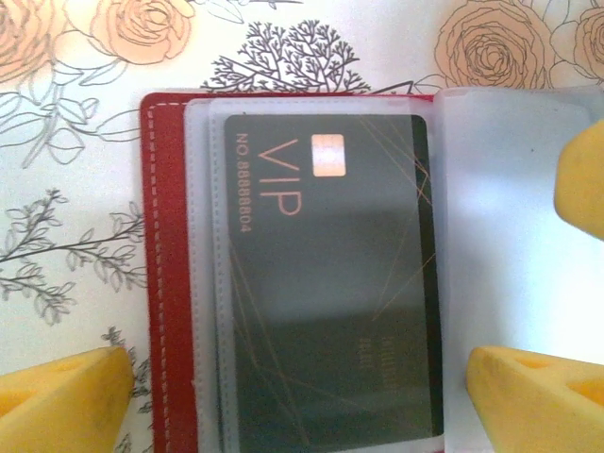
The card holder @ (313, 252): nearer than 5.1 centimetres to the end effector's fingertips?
yes
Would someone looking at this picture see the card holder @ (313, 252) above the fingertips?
yes
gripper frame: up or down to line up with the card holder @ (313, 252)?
up
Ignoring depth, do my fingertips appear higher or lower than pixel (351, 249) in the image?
lower
